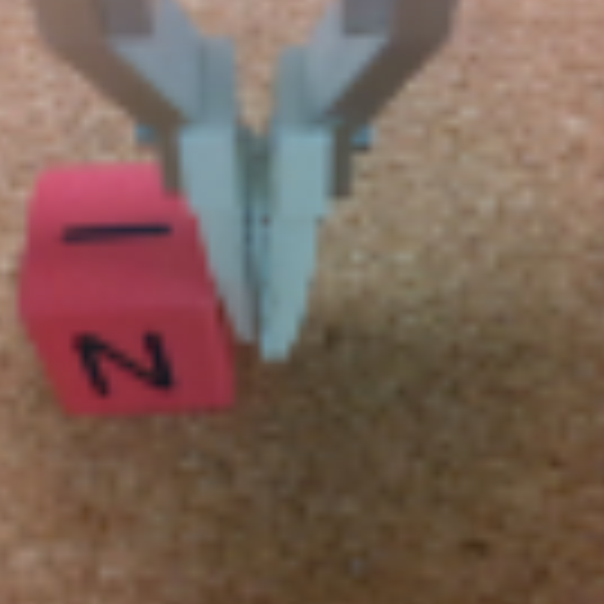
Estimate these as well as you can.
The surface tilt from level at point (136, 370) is 89 degrees.
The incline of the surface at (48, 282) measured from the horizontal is 13 degrees.
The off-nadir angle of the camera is 35 degrees.
